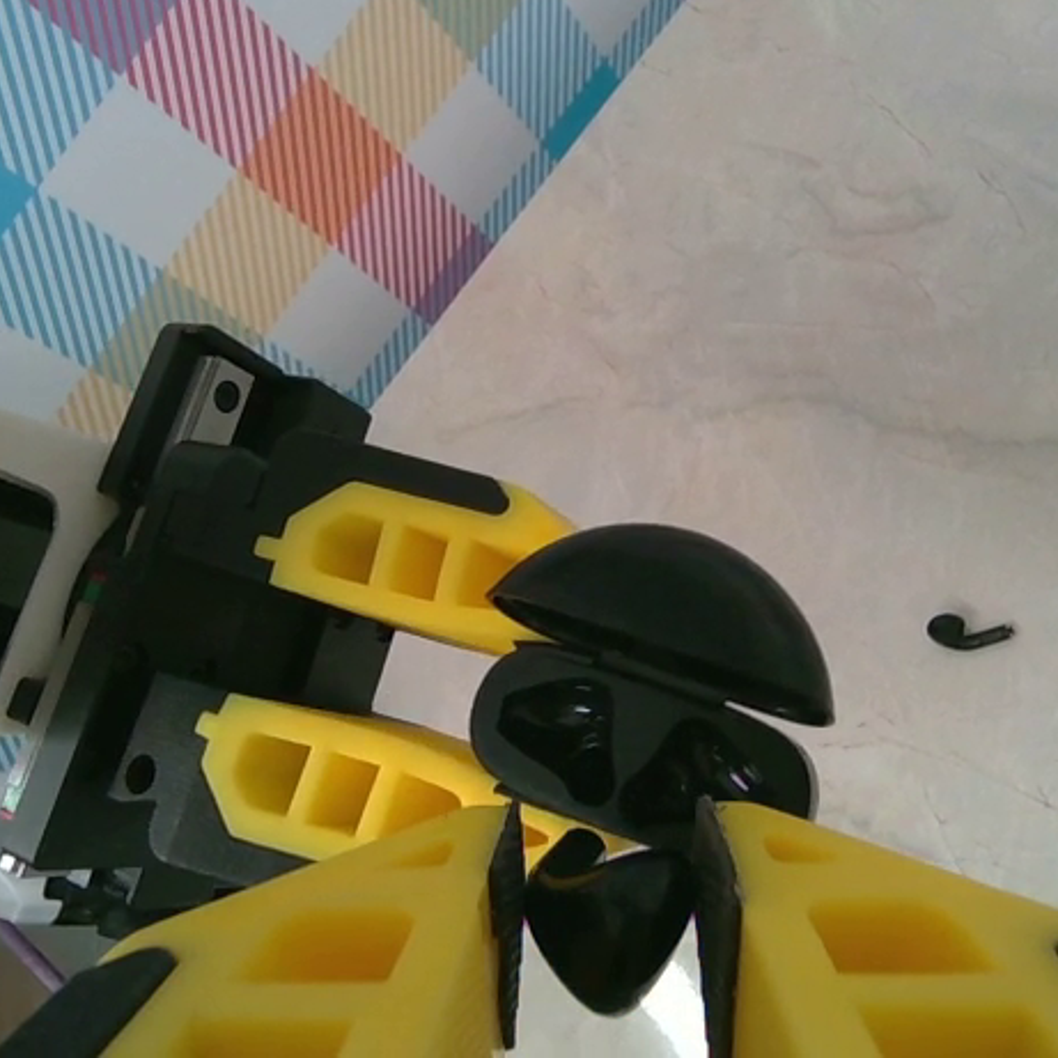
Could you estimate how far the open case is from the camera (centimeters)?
roughly 10.6 cm
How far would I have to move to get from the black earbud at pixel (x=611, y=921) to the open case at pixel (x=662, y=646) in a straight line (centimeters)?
roughly 3.1 cm
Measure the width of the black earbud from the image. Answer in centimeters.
roughly 1.6 cm
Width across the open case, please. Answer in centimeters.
roughly 4.5 cm
